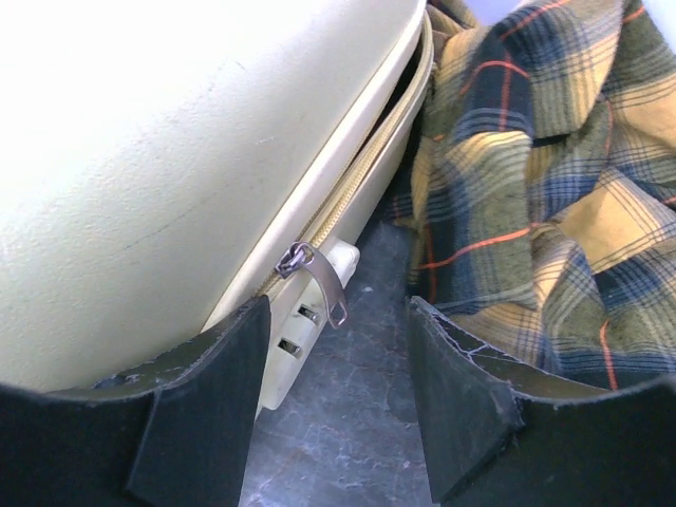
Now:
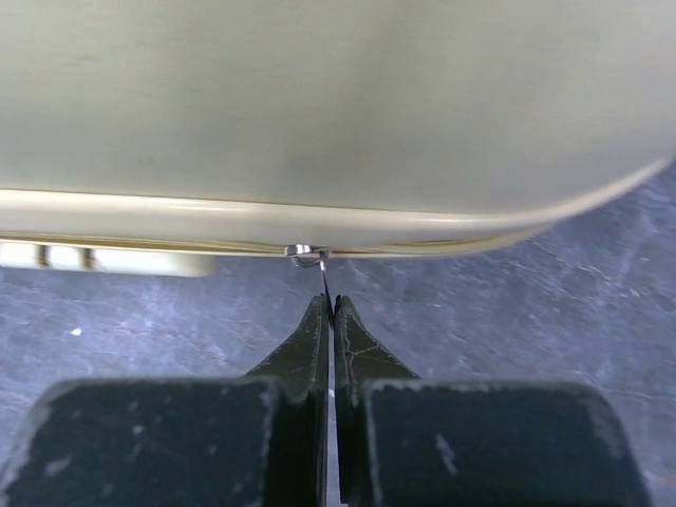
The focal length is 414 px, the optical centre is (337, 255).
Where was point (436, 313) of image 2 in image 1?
out of view
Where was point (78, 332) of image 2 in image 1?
out of view
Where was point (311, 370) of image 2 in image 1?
on the gripper
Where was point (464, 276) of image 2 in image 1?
out of view
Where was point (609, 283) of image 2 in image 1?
out of view
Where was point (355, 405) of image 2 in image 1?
on the gripper
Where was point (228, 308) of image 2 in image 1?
out of view
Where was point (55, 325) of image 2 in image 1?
out of view
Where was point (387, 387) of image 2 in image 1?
on the gripper
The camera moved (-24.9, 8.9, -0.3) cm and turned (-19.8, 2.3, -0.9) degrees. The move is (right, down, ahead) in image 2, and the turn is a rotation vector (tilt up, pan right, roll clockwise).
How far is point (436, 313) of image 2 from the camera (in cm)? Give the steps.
In image 1: out of view, so can't triangulate
Depth by eye: about 24.2 cm
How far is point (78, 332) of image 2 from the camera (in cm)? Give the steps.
In image 1: out of view, so can't triangulate
Depth by eye: about 23.1 cm
